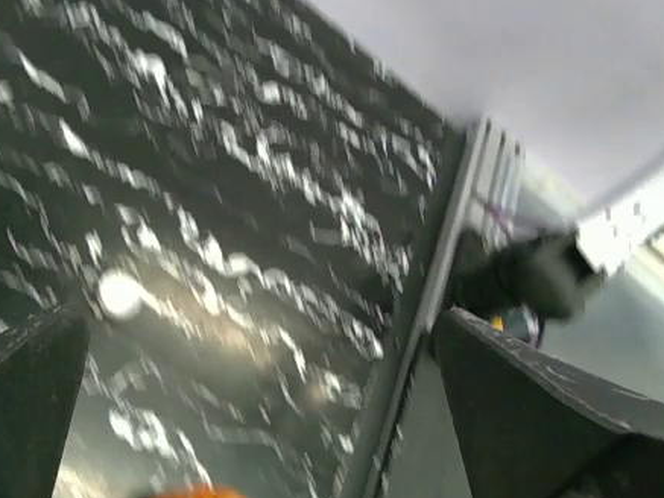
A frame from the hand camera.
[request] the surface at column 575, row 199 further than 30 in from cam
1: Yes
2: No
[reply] 1: Yes
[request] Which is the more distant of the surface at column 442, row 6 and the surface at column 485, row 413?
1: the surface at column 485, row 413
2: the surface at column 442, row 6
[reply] 2: the surface at column 442, row 6
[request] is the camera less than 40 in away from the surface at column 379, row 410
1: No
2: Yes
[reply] 2: Yes
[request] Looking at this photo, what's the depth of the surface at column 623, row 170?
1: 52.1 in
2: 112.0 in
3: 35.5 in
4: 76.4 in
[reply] 3: 35.5 in
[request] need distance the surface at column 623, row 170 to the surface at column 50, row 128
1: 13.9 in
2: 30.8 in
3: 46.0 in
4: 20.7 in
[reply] 2: 30.8 in
